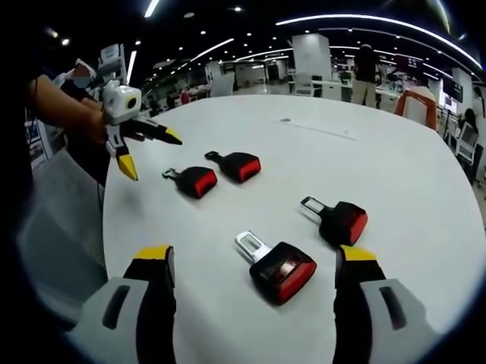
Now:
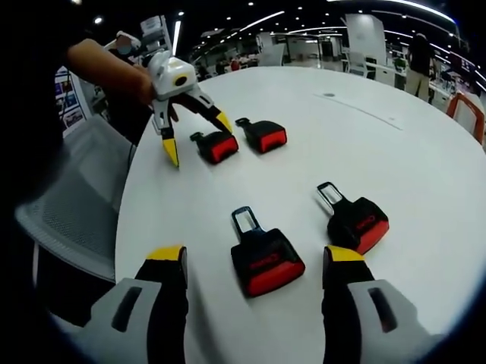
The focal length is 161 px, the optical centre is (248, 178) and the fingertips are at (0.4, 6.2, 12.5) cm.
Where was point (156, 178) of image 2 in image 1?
[138, 218]
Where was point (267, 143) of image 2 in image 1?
[245, 173]
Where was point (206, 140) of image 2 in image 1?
[183, 177]
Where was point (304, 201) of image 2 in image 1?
[292, 216]
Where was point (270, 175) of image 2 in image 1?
[255, 201]
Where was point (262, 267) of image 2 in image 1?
[284, 274]
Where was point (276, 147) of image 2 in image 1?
[252, 175]
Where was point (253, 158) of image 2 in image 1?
[233, 188]
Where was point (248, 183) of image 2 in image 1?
[237, 211]
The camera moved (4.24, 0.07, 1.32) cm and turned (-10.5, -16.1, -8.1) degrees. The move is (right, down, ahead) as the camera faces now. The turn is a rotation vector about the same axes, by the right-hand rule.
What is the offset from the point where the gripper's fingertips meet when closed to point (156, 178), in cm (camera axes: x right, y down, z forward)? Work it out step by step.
Same point in image 1: (138, 218)
Lens distortion: too large to triangulate
Depth by eye ≈ 25.9 cm
Right of the camera ≈ -16.6 cm
Down from the camera ≈ 0.0 cm
From the fingertips = (right, down, depth) - fingertips = (-16.6, 0.0, 25.9) - (0.4, 6.2, 12.5) = (-17.0, -6.2, 13.4) cm
If I closed now, would that point be between the fingertips? no
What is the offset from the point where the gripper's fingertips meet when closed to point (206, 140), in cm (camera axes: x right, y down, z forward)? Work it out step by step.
Same point in image 1: (183, 177)
Lens distortion: small
Corrected for the turn = (183, 177) rotated by (10.5, 16.1, 8.1) degrees = (233, 142)
Parallax in x = 233 - 206 = 27 px
Pixels from centre = 233 - 248 = -15 px
Depth = (focal length · move right - pixels from centre · move ahead) / parallax = (161 · 4.24 - (-15) · 1.32) / 27 = (682.64 - (-19.8)) / 27 = 702.44 / 27 = 26.0 cm
Right of the camera ≈ -6.9 cm
Down from the camera ≈ -6.4 cm
From the fingertips = (right, down, depth) - fingertips = (-6.9, -6.4, 26.0) - (0.4, 6.2, 12.5) = (-7.3, -12.6, 13.5) cm
If I closed now, would that point be between the fingertips? no
